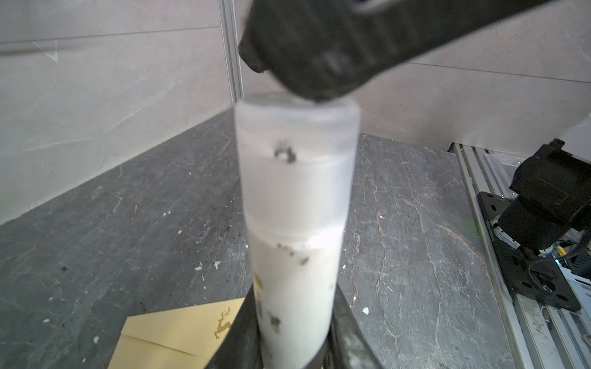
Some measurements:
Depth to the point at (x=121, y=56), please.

44.4 centimeters.

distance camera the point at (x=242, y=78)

75.8 centimeters.

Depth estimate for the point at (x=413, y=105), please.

57.6 centimeters.

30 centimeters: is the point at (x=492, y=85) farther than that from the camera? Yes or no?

Yes.

